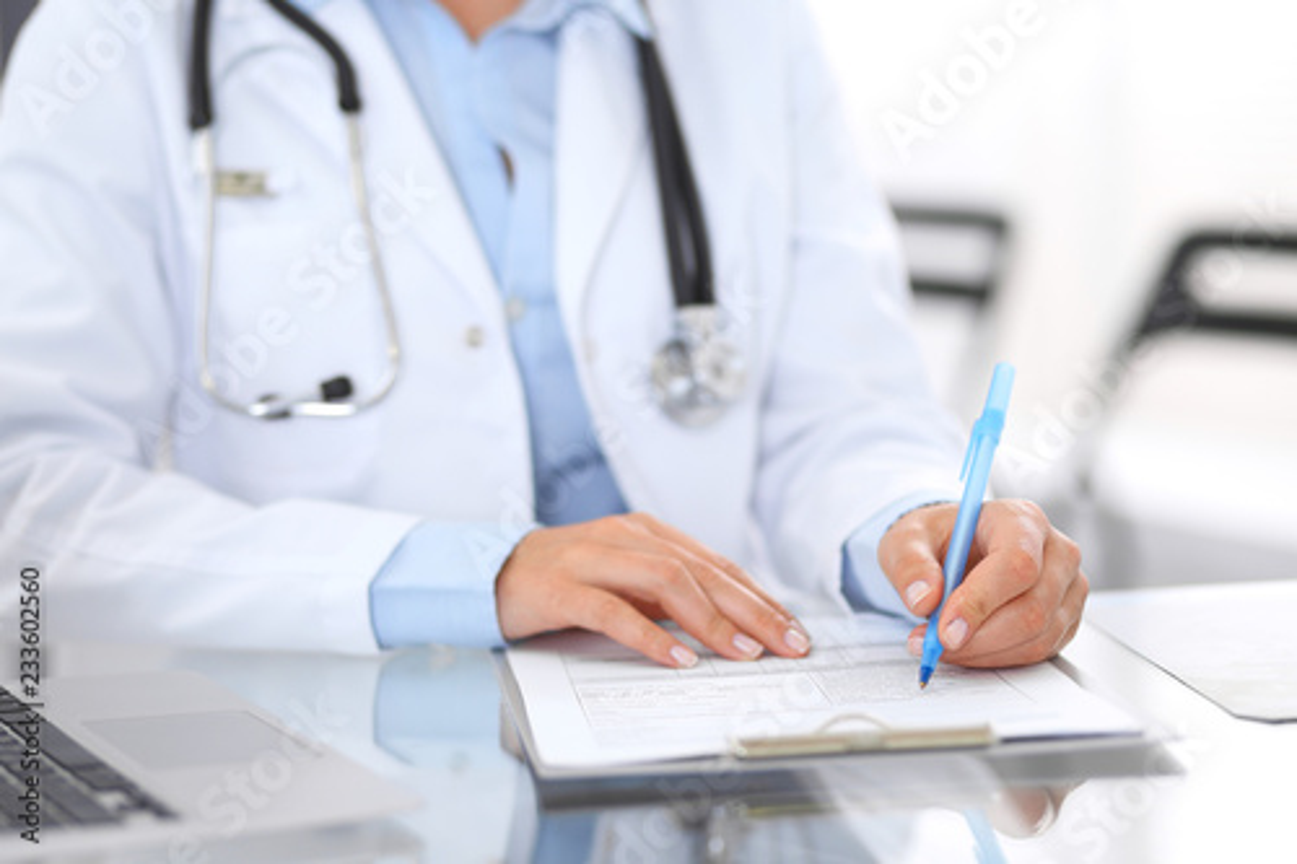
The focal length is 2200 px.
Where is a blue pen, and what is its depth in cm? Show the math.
Location: (968, 504)
Edge pixels: (922, 686), (1005, 364)
Span in pixels = sqrt((1005 - 922)**2 + (686 - 364)**2) = 333 px
Real span ~ 13.2 cm
Depth = focal length * real span / span in pixels = 2200 * 13.2 / 333 = 87.2 cm
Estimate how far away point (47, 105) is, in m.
1.09
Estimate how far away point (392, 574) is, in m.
0.97
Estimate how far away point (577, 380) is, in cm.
117.9
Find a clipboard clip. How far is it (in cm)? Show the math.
Location: (862, 740)
Edge pixels: (730, 745), (994, 732)
Span in pixels = sqrt((994 - 730)**2 + (745 - 732)**2) = 264 px
Real span ~ 9.5 cm
Depth = focal length * real span / span in pixels = 2200 * 9.5 / 264 = 79.2 cm
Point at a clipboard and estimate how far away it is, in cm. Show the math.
Location: (828, 766)
Edge pixels: (507, 751), (1181, 766)
Span in pixels = sqrt((1181 - 507)**2 + (766 - 751)**2) = 674 px
Real span ~ 24.1 cm
Depth = focal length * real span / span in pixels = 2200 * 24.1 / 674 = 78.7 cm
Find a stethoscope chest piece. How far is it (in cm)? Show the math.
Location: (699, 369)
Edge pixels: (693, 426), (704, 307)
Span in pixels = sqrt((704 - 693)**2 + (426 - 307)**2) = 120 px
Real span ~ 6.3 cm
Depth = focal length * real span / span in pixels = 2200 * 6.3 / 120 = 115.5 cm
